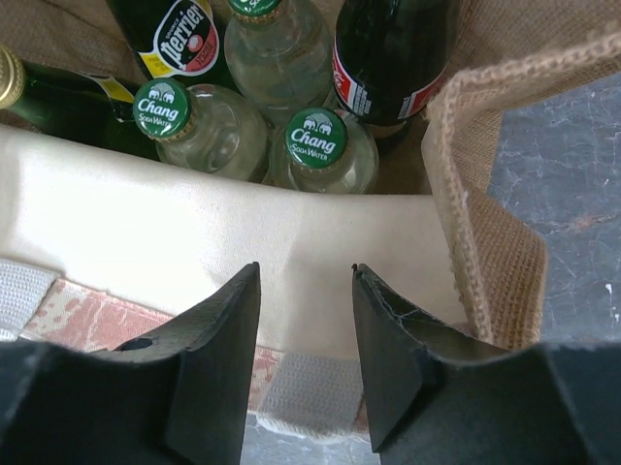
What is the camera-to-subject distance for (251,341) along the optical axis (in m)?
0.125

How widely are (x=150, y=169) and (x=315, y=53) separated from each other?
107mm

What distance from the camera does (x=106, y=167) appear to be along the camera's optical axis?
0.189 m

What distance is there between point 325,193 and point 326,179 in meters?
0.012

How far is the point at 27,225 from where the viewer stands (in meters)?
0.190

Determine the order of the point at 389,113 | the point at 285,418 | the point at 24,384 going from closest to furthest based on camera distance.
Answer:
1. the point at 24,384
2. the point at 285,418
3. the point at 389,113

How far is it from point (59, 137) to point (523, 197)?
0.326 meters

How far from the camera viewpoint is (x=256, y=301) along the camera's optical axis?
13.8 cm

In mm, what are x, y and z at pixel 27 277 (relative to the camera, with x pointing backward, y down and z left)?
(-183, 21, 138)

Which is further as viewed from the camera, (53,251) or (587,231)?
(587,231)

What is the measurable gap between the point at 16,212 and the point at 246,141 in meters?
0.124

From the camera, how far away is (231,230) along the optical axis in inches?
6.97

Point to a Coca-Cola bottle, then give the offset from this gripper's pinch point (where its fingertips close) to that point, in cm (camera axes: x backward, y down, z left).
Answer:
(388, 58), offset (-0.6, -8.9, -3.4)

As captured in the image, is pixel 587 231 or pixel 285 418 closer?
pixel 285 418

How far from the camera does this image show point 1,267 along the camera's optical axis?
0.184 m

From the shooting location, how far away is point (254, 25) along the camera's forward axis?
0.551 ft

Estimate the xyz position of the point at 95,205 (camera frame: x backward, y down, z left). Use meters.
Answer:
(-0.188, -0.014, 0.107)

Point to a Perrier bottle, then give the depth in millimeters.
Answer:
(179,34), 203 millimeters

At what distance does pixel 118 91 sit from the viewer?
0.215m
